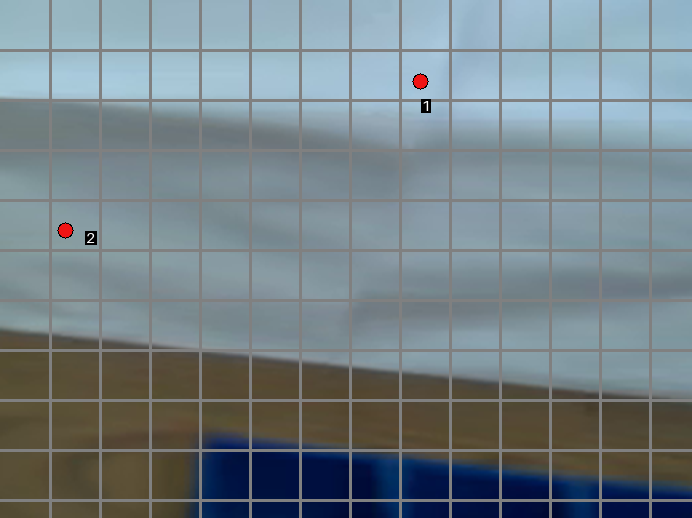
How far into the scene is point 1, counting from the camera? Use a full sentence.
The distance from the camera to point 1 comes out to 445 mm.

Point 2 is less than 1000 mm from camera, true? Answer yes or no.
yes

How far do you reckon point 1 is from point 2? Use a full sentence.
The segment joining point 1 and point 2 has a length of 219 mm.

